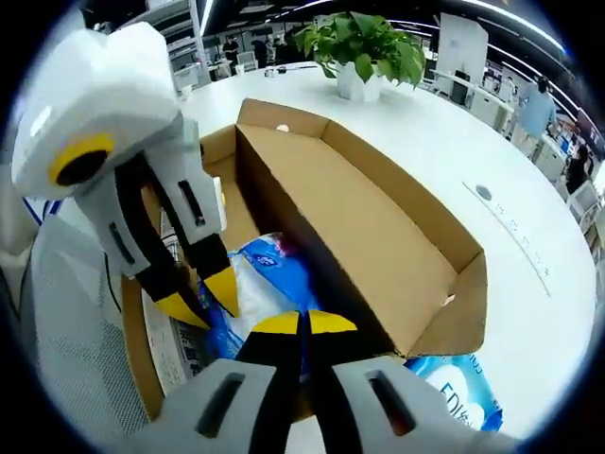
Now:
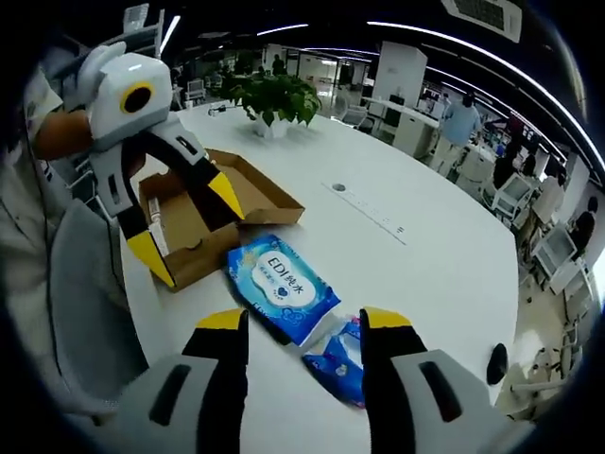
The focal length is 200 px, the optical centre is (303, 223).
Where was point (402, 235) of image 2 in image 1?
[548, 281]
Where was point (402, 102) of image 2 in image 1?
[468, 79]
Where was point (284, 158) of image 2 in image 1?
[394, 131]
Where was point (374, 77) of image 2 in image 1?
[437, 50]
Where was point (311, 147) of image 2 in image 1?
[421, 119]
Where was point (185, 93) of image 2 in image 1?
[236, 65]
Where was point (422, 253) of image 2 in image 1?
out of view
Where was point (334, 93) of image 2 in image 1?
hidden
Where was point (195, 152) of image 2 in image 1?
moved
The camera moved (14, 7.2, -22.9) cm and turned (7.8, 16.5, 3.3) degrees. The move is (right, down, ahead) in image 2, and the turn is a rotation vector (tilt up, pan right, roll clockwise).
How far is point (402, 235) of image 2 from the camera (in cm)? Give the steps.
Match in image 1: (548, 281)
Lens distortion: too large to triangulate
Estimated depth ≈ 44.8 cm
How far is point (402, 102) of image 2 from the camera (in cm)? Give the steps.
Match in image 1: (468, 79)
Lens distortion: too large to triangulate
Estimated depth ≈ 403.4 cm
